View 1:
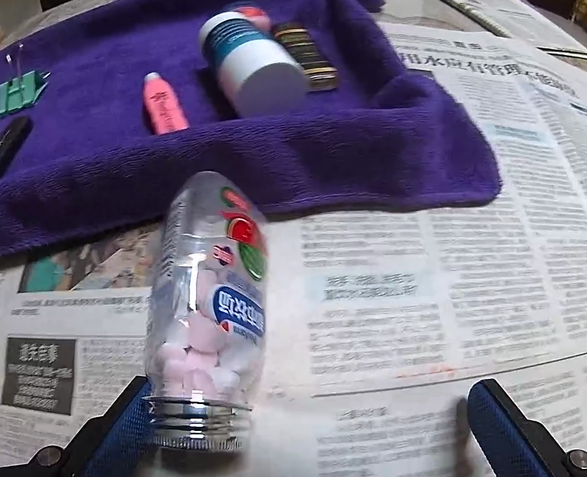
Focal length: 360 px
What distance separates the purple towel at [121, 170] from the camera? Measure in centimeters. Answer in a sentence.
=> I'd estimate 11.7 centimetres.
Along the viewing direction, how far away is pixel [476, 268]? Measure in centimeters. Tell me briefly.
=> Roughly 13.1 centimetres from the viewpoint.
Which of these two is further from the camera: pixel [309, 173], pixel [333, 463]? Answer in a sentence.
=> The farther one is pixel [309, 173].
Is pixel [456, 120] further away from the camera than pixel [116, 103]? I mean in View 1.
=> No.
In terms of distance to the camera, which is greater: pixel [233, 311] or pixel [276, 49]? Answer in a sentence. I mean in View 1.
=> My answer is pixel [276, 49].
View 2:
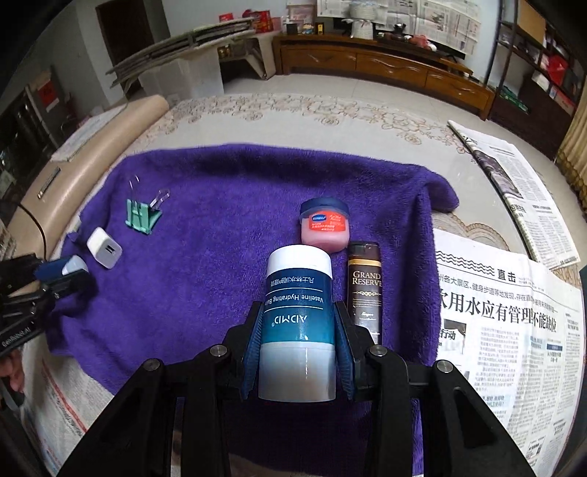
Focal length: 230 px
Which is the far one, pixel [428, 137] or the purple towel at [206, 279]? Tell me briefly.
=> Looks like pixel [428, 137].
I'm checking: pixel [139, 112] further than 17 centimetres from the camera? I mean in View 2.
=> Yes.
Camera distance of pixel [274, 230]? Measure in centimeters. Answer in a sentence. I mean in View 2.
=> Pixel [274, 230] sits about 16.8 centimetres away.
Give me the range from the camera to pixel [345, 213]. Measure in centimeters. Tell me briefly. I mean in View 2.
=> 15.2 centimetres, roughly.
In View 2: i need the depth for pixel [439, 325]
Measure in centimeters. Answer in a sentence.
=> I'd say 9.7 centimetres.
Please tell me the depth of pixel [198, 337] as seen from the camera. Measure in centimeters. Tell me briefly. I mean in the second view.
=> Approximately 13.1 centimetres.
